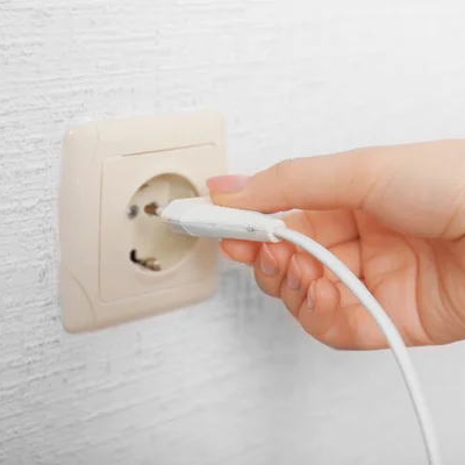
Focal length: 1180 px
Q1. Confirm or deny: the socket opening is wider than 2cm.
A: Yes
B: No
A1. A: Yes

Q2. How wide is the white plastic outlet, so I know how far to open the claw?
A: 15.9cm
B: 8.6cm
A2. B: 8.6cm

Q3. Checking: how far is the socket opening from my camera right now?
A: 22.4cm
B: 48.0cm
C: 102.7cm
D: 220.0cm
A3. B: 48.0cm

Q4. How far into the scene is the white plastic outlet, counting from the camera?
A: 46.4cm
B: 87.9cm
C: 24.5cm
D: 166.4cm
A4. A: 46.4cm

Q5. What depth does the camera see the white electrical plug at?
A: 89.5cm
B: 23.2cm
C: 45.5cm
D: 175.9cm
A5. C: 45.5cm

